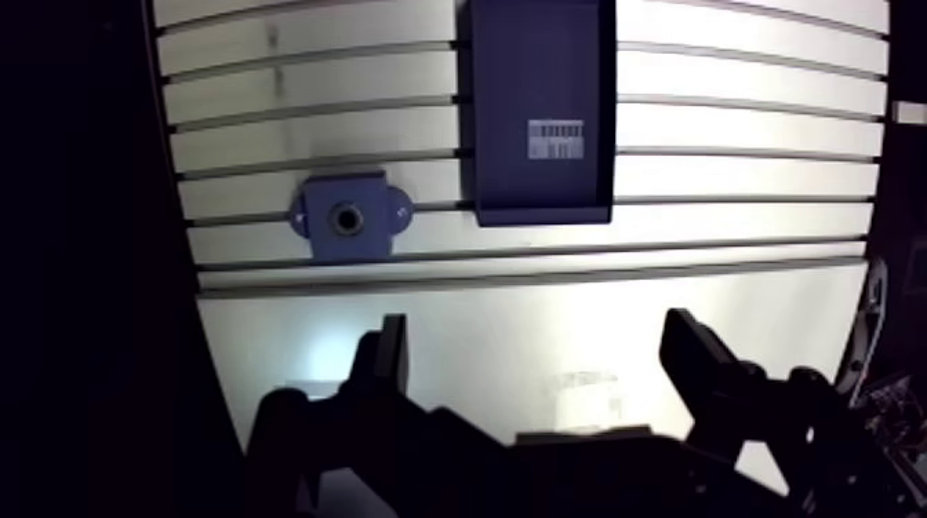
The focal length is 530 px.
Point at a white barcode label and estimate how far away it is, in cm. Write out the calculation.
Location: (555, 135)
Edges: (556, 120), (556, 159)
Size in pixels = 159 − 120 = 39 px
Actual size ≈ 3.6 cm
Depth = focal length × actual size ÷ size in pixels = 530 × 3.6 ÷ 39 = 48.9 cm
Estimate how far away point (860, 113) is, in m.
0.452
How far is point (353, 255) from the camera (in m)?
0.489
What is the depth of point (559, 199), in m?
0.487
